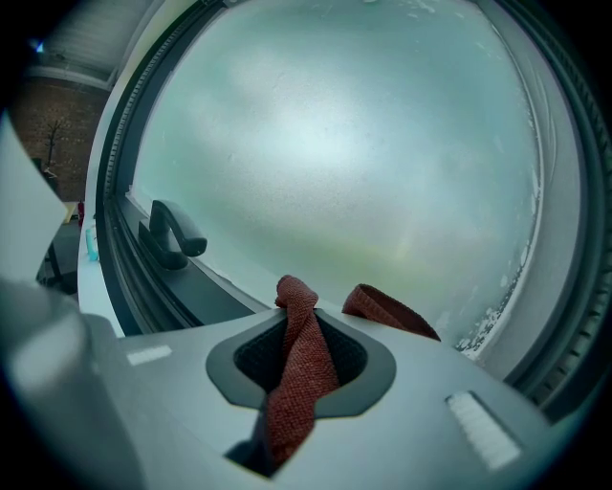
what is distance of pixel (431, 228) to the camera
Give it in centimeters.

8.3

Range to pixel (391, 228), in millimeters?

91

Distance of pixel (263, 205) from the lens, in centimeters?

11.6

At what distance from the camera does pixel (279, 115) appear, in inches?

4.0

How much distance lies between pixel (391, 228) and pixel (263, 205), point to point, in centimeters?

10.0

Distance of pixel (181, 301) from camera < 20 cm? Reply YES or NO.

YES

